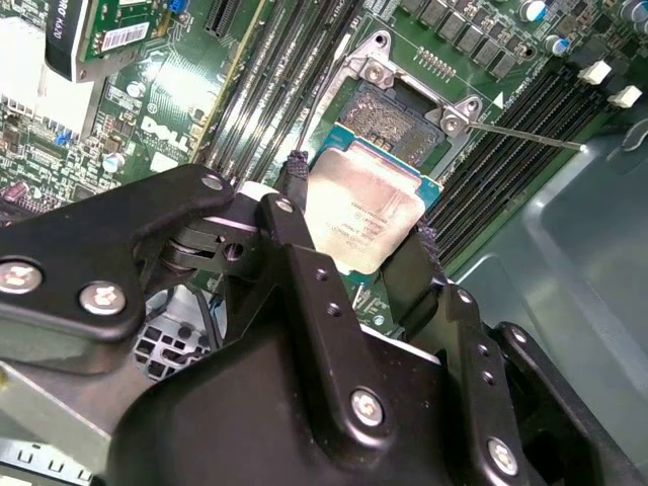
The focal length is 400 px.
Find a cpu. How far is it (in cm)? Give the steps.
Position in the image: (367, 222)
Opposite edges: (307, 177), (405, 236)
Apparent size = sqrt((405 - 307)**2 + (236 - 177)**2) = 114 px
Real size ~ 4.2 cm
Depth = focal length * real size / apparent size = 400 * 4.2 / 114 = 14.7 cm
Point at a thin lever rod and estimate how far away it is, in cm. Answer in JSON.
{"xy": [527, 135], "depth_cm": 20.1}
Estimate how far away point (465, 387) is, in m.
0.079
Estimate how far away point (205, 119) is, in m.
0.209
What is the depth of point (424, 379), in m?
0.085
